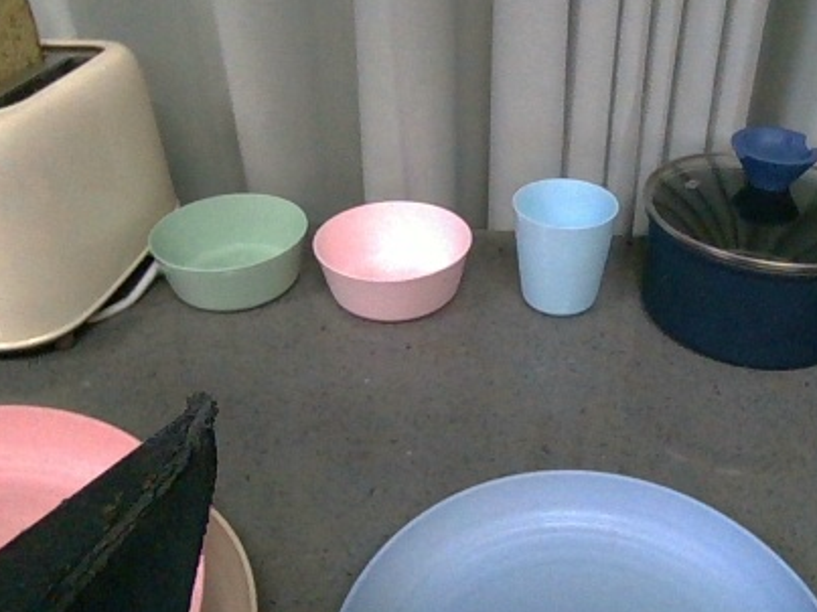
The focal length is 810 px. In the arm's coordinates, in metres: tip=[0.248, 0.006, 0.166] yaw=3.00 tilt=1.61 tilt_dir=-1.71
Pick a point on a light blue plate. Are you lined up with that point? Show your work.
Light blue plate: at (582, 608)
Spot straight below the gripper: below the image
Offset right in the image: about 0.033 m
Offset up in the image: about 0.177 m
Image right, in the arm's axes = (cos(yaw), sin(yaw)) = (cos(3.00), sin(3.00)) = (-0.990, 0.141)
Image up, in the arm's axes = (-sin(yaw), cos(yaw)) = (-0.141, -0.990)
Move = offset right * image right + offset up * image up = 0.033 * (-0.990, 0.141) + 0.177 * (-0.141, -0.990) = (-0.058, -0.171) m
Goal = tip + move = (0.248, 0.006) + (-0.058, -0.171) = (0.190, -0.165) m
Length of the move = sqrt((-0.058)^2 + (-0.171)^2) = 0.181 m
Lined up (within 0.02 m)? 0.181 >= 0.02, so no
